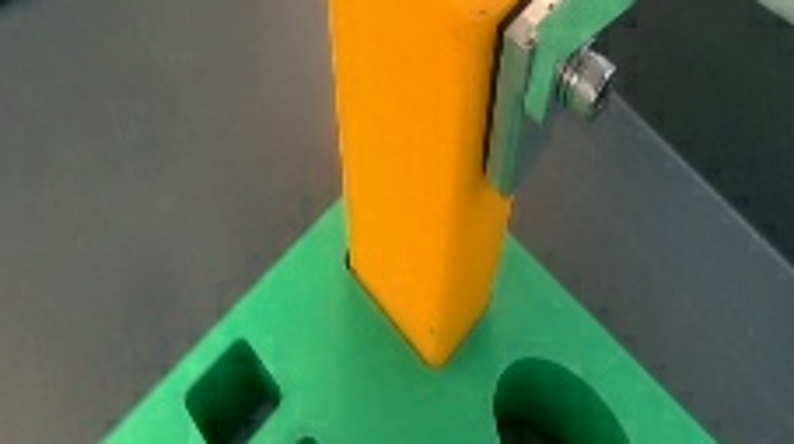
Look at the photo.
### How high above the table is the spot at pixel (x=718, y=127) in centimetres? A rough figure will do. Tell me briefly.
It's 2 centimetres up.

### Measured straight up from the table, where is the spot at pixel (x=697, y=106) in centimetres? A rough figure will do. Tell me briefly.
It's 2 centimetres up.

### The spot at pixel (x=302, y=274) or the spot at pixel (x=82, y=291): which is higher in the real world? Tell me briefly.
The spot at pixel (x=302, y=274) is higher.

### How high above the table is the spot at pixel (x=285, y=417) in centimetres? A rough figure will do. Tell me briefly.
Its height is 5 centimetres.

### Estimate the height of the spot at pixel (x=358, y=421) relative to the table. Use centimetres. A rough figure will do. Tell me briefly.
It's 5 centimetres up.

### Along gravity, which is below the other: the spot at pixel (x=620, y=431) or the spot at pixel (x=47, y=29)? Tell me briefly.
The spot at pixel (x=47, y=29) is lower.

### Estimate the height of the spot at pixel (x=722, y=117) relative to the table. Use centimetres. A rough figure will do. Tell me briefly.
Its height is 3 centimetres.

